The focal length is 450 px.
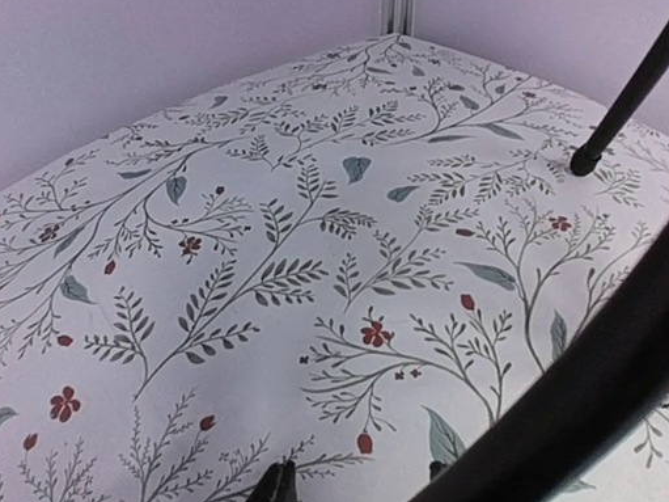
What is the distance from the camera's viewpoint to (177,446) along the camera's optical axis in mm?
153

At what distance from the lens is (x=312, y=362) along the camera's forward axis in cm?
18.1

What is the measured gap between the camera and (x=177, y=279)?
0.714ft

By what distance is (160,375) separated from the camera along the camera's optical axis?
0.176 metres

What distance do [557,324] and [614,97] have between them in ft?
1.164

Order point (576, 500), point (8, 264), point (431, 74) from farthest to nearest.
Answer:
point (431, 74) > point (8, 264) > point (576, 500)

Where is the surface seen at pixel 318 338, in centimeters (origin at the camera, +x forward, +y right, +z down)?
(19.0, -0.7, 3.8)

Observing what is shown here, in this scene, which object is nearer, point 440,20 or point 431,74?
point 431,74

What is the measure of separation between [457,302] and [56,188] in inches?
11.30

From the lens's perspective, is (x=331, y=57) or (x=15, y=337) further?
(x=331, y=57)

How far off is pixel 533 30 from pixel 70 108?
0.482 m

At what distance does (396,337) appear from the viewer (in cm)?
18.9

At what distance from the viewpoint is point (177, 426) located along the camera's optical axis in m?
0.159

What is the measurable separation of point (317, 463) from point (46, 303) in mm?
167

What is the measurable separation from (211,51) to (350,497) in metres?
0.401

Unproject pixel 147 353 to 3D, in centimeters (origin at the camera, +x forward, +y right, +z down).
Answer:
(18.5, -8.4, 4.5)

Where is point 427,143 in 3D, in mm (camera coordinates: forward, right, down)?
(310, 66, -78)

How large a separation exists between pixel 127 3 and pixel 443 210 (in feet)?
1.014

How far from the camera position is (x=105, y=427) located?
6.18 inches

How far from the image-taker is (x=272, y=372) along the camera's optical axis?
177mm

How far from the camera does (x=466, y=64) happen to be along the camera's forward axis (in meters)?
0.443

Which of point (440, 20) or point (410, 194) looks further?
point (440, 20)

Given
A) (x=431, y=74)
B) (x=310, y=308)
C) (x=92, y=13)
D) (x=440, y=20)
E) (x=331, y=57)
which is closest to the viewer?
(x=310, y=308)
